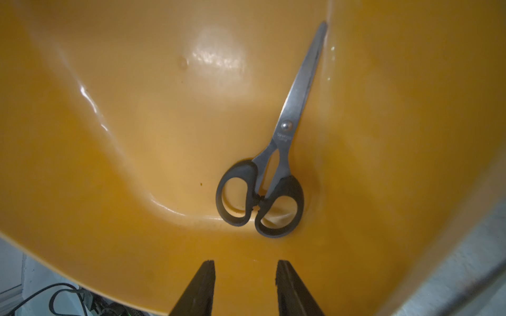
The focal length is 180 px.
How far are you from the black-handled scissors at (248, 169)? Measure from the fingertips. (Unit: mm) Close to 52 millimeters.
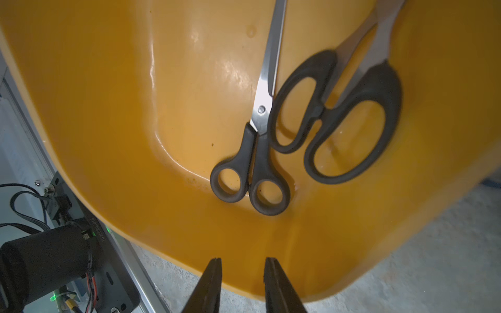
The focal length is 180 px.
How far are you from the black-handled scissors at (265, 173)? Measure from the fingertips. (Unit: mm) Close to 53 millimeters.
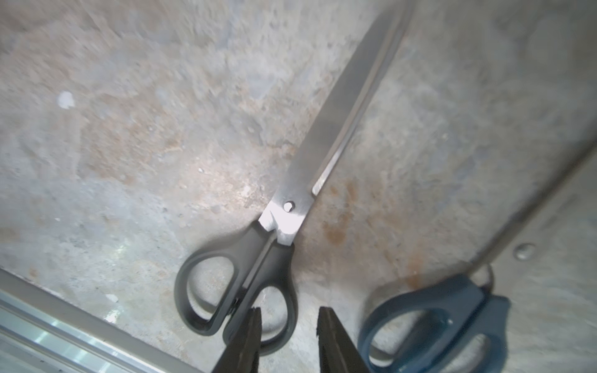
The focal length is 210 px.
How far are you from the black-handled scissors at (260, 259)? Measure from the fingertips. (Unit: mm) Close to 27 millimeters.
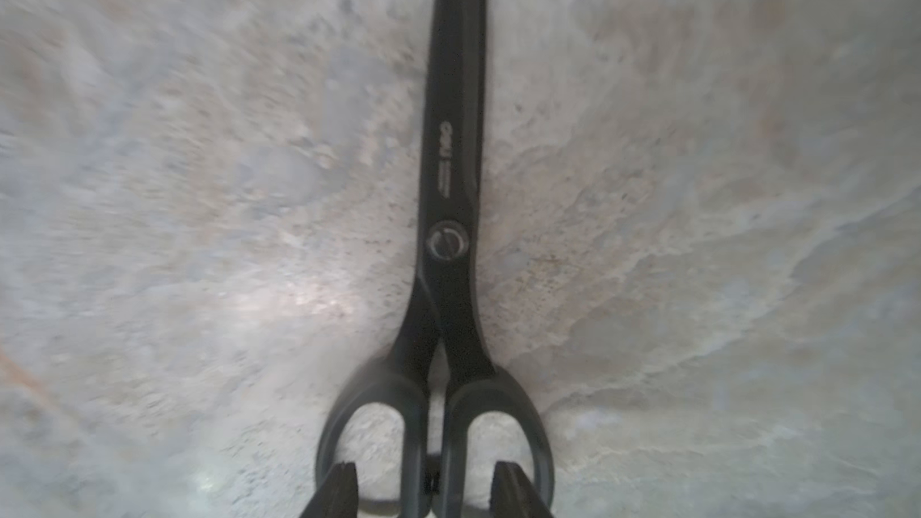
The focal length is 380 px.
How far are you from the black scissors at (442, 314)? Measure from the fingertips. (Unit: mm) Close to 36 millimeters.
